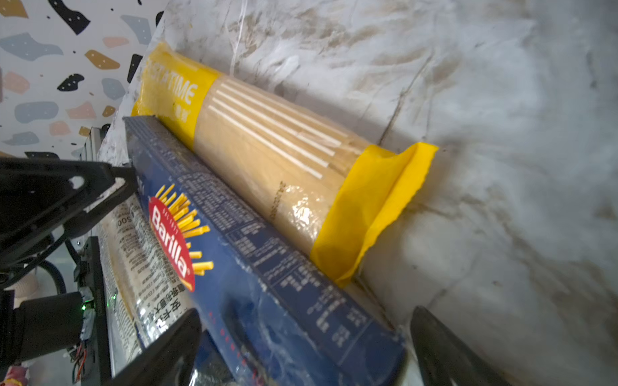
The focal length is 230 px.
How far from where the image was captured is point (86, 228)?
0.21m

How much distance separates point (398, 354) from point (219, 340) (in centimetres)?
8.1

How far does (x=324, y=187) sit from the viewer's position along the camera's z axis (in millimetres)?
102

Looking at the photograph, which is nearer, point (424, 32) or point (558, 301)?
point (558, 301)

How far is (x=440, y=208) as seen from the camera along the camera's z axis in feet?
0.33

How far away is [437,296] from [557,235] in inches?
1.81

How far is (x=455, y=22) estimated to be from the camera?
10.5 centimetres

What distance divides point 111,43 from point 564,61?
0.51 meters

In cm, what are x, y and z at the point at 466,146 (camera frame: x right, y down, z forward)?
(6.8, -1.9, 9.8)

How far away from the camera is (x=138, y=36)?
14.05 inches

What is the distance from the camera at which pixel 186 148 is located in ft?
0.59

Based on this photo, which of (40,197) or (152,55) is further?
(152,55)

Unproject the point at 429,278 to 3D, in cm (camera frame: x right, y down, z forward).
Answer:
(5.3, 3.5, 10.0)

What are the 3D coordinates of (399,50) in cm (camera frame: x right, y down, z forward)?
(4.7, -7.0, 11.8)

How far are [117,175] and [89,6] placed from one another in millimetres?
285

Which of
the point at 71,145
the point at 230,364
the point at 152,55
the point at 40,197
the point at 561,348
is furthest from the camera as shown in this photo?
the point at 71,145

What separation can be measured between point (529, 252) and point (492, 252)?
0.01 meters

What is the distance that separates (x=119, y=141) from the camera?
1.089 feet

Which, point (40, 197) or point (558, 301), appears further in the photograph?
point (40, 197)

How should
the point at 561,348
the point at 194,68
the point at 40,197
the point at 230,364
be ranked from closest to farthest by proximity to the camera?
the point at 561,348
the point at 230,364
the point at 40,197
the point at 194,68

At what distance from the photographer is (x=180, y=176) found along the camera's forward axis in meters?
0.14

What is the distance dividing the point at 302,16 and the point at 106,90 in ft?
1.40

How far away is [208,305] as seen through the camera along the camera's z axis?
0.11 m
